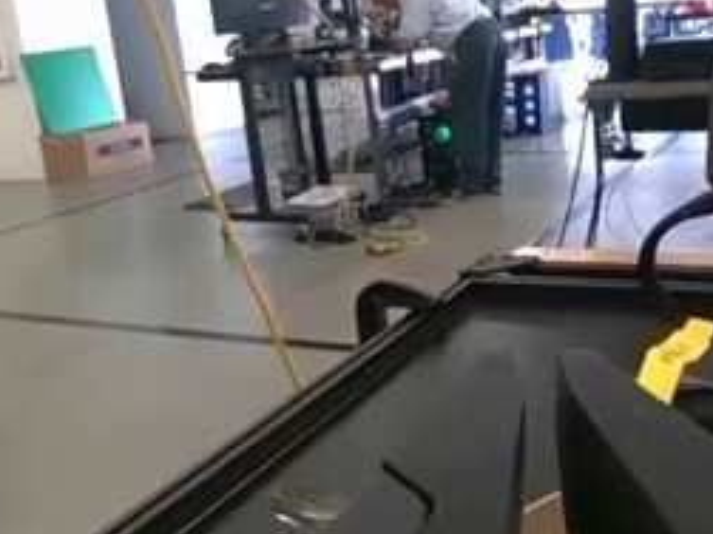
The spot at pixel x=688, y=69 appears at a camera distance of 1232 millimetres.
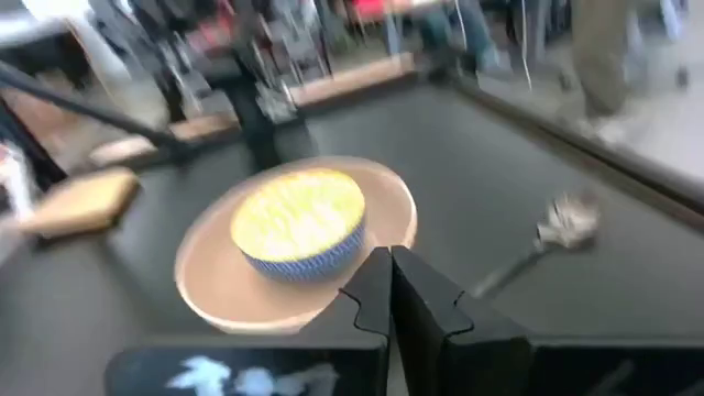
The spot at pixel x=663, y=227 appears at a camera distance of 300 millimetres.
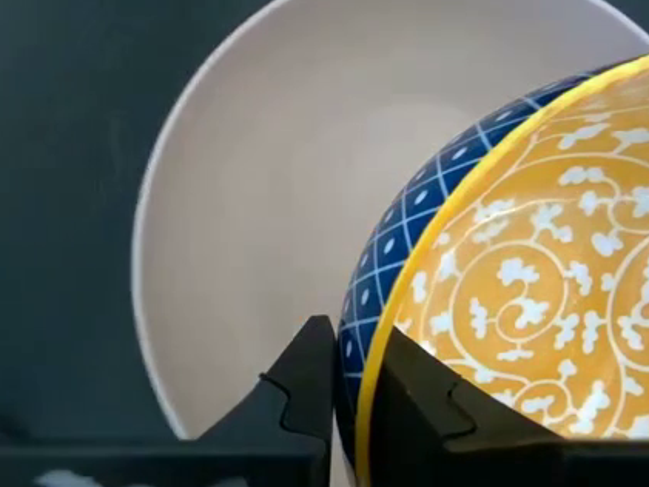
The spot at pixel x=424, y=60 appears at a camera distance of 204 millimetres.
